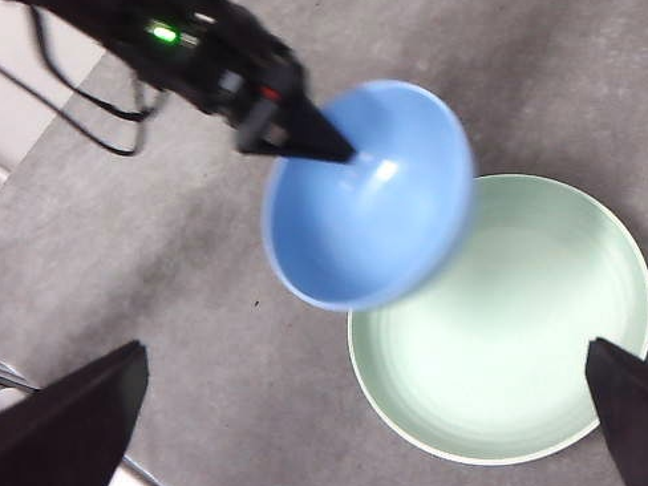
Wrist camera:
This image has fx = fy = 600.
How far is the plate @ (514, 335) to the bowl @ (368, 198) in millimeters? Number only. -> 133
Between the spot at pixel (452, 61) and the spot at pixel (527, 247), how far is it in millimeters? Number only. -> 214
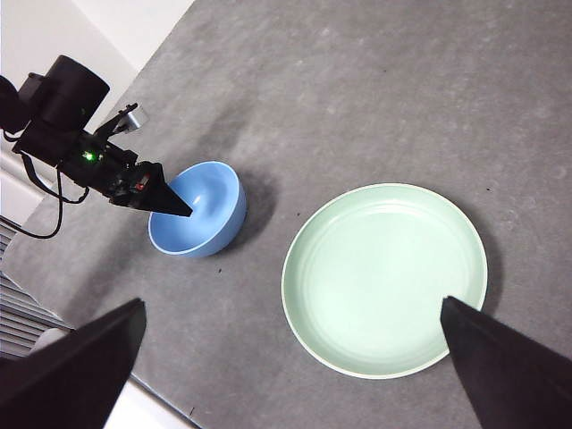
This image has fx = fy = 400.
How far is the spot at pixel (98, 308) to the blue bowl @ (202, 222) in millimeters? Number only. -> 193
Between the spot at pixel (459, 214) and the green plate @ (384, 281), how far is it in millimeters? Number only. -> 97
